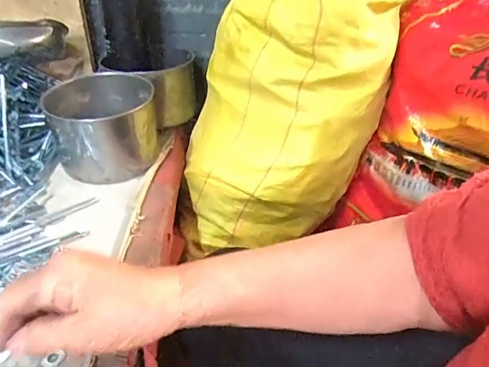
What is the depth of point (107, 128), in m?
0.523
